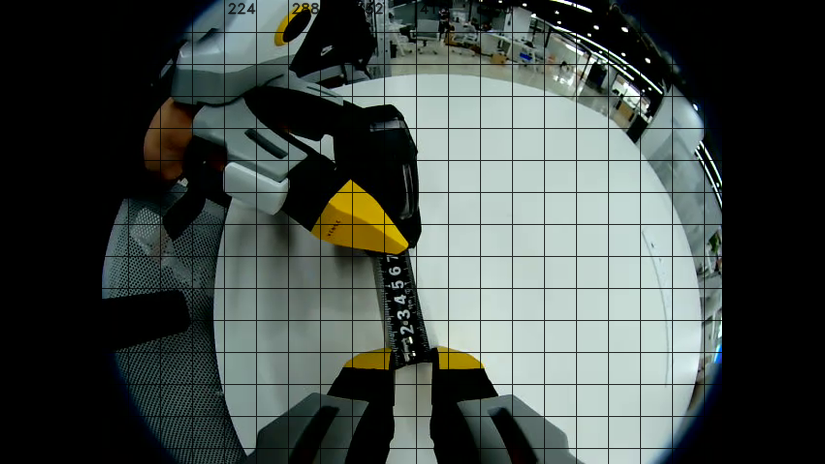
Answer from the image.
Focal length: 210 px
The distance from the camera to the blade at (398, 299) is 11.8 centimeters.
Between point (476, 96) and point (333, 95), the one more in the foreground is point (333, 95).
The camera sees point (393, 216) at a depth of 11.2 centimeters.
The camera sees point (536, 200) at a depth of 17.9 centimeters.
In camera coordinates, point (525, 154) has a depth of 21.0 centimeters.
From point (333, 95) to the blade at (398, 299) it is 17.1 centimeters.
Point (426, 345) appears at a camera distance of 10.9 centimeters.
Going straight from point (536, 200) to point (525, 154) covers 7.6 centimeters.
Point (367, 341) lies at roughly 12.8 centimeters from the camera.
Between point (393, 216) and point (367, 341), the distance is 8.5 centimeters.
